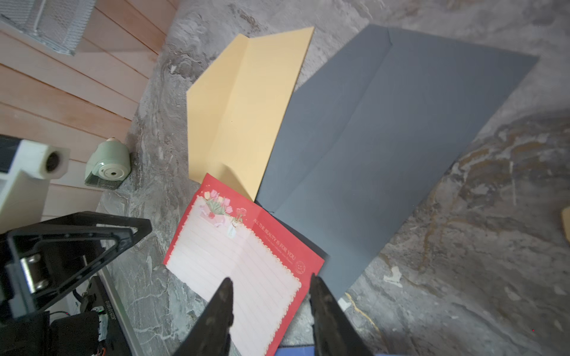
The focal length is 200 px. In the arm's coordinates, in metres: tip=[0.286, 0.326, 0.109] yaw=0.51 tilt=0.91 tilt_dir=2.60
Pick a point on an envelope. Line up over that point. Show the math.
Envelope: pixel (384, 116)
Spot straight below the gripper: (334, 266)
Error right in the picture ≈ 0.055 m
Error up in the picture ≈ 0.119 m
Picture right, in the arm's axes = (cos(yaw), sin(yaw)) = (cos(0.51), sin(0.51)) = (0.873, 0.488)
Picture up, in the arm's axes = (-sin(yaw), cos(yaw)) = (-0.488, 0.873)
Move = error right · picture right + error up · picture up = 0.055 · (0.873, 0.488) + 0.119 · (-0.488, 0.873) = (-0.010, 0.131) m
Goal = tip + move = (0.286, 0.326) + (-0.010, 0.131) = (0.276, 0.457) m
Distance to move = √((-0.010)² + 0.131²) = 0.131 m
Lined up before moving (within 0.02 m)? 0.131 ≥ 0.02, so no
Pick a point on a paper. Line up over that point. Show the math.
Paper: pixel (230, 240)
Spot straight below the gripper: (334, 266)
Error right in the picture ≈ -0.123 m
Error up in the picture ≈ 0.020 m
Picture right, in the arm's axes = (cos(yaw), sin(yaw)) = (cos(0.51), sin(0.51)) = (0.873, 0.488)
Picture up, in the arm's axes = (-sin(yaw), cos(yaw)) = (-0.488, 0.873)
Move = error right · picture right + error up · picture up = -0.123 · (0.873, 0.488) + 0.020 · (-0.488, 0.873) = (-0.117, -0.043) m
Goal = tip + move = (0.286, 0.326) + (-0.117, -0.043) = (0.169, 0.283) m
Distance to move = √((-0.117)² + (-0.043)²) = 0.125 m
Lined up before moving (within 0.02 m)? 0.125 ≥ 0.02, so no
